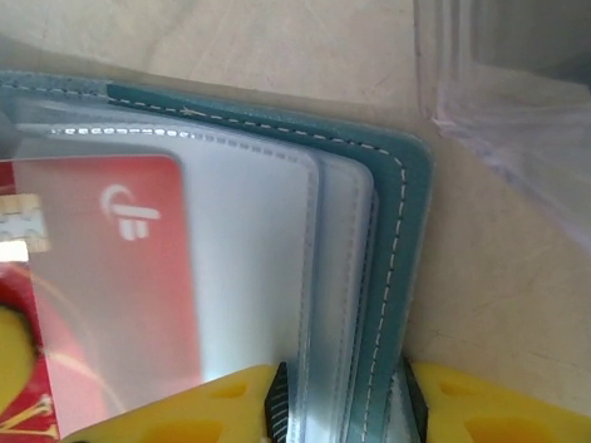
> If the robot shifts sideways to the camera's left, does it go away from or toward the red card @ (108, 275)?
toward
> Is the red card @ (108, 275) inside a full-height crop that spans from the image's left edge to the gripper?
yes
